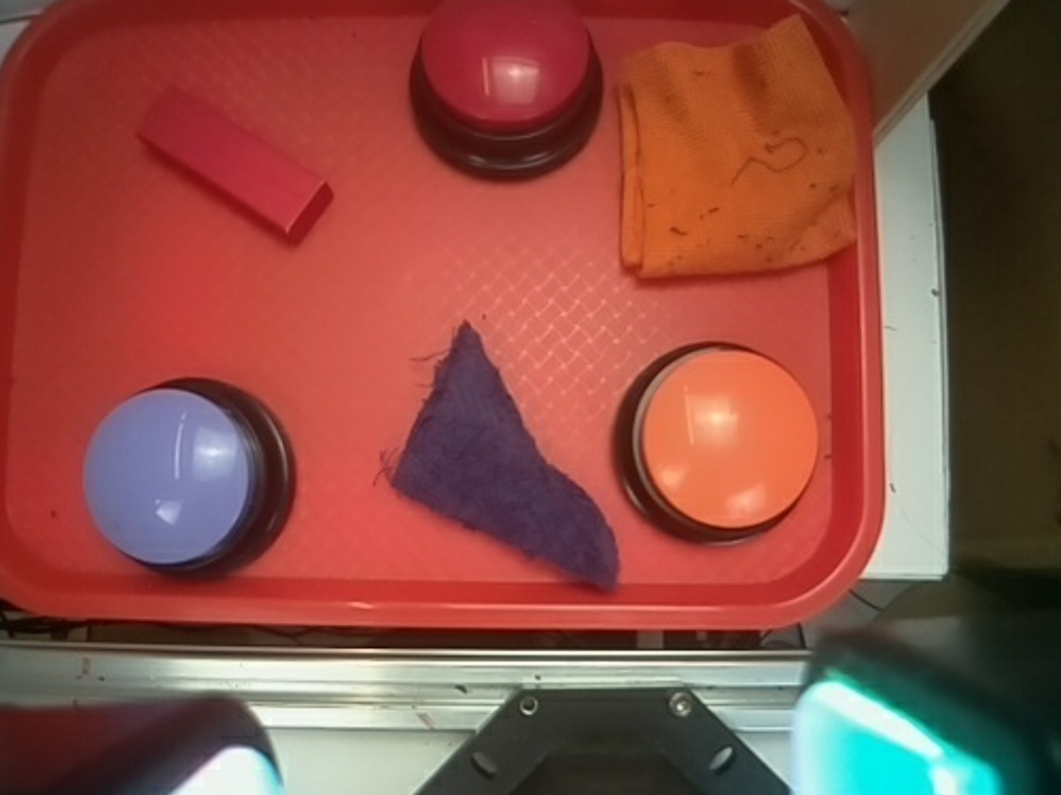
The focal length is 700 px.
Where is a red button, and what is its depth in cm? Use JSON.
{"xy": [508, 68], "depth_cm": 27.2}
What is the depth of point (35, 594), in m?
0.282
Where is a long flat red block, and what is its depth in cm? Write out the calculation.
Pixel: (234, 162)
Edge pixels: (216, 189), (253, 135)
Size in the image = sqrt((253 - 216)^2 + (189 - 135)^2) = 65 px
Physical size: about 2.8 cm
Depth = focal length * physical size / size in the image = 700 * 2.8 / 65 = 30.2 cm
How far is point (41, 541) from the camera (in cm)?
29.4
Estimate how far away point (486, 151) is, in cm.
29.0
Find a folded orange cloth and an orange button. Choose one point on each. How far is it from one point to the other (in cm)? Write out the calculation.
Folded orange cloth: at (731, 147), depth: about 28.8 cm
Orange button: at (724, 442), depth: about 26.9 cm
Gap in the image plane: about 12.6 cm
Depth gap = 28.8 - 26.9 = 1.9 cm
Total distance = sqrt(gap in the image plane^2 + depth gap^2) = sqrt(12.6^2 + 1.9^2) = 12.7 cm
